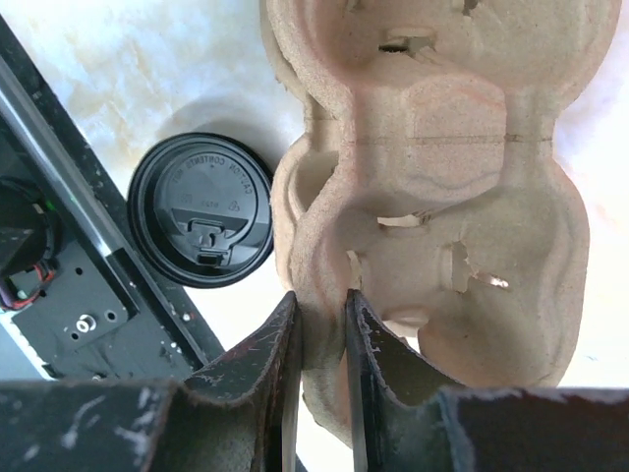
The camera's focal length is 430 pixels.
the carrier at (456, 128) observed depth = 0.128 meters.
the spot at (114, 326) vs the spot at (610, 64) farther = The spot at (114, 326).
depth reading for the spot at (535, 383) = 0.153 meters.
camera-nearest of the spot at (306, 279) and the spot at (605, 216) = The spot at (306, 279).
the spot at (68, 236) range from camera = 0.313 meters.
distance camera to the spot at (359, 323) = 0.109 meters.
